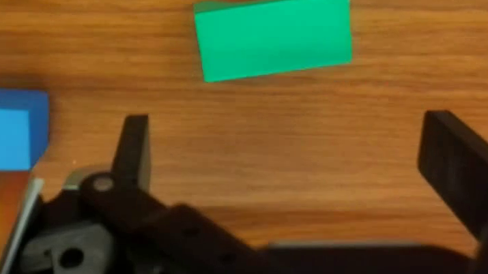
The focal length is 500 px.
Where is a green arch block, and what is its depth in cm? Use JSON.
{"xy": [276, 39], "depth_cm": 19.9}
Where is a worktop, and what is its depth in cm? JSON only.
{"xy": [483, 55], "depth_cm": 24.1}
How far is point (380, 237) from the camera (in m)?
0.271
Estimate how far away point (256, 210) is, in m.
0.266
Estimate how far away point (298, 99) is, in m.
0.247
